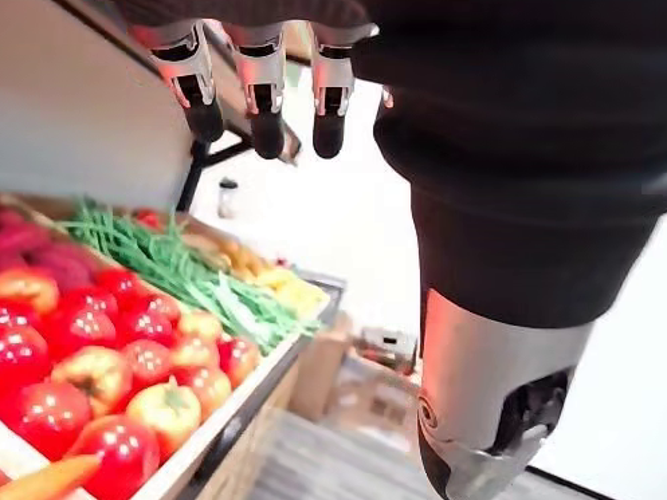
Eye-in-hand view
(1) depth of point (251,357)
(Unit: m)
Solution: 0.586m
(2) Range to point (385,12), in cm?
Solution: 5.9cm
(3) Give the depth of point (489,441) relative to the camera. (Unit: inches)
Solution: 3.5in
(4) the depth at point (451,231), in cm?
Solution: 7.2cm
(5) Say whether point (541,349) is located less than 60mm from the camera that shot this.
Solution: No
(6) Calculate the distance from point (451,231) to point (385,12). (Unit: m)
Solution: 0.036m
